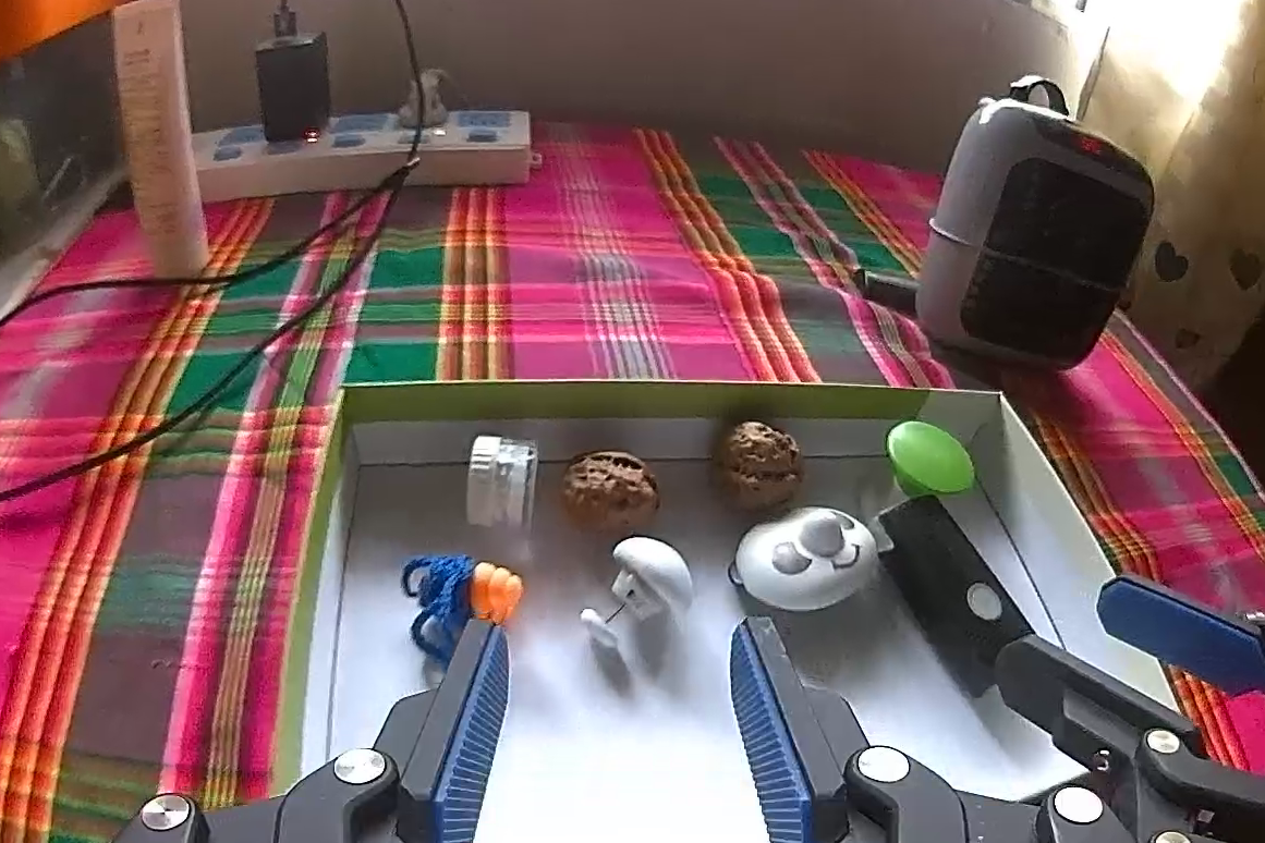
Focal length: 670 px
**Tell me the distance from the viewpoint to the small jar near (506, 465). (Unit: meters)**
0.187 m.

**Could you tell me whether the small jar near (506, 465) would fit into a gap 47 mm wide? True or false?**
True.

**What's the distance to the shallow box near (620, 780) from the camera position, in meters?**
0.156 m.

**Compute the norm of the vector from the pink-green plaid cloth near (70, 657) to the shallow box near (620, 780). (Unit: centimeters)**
17.0 cm.

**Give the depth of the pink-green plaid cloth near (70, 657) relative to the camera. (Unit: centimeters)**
14.9 cm.

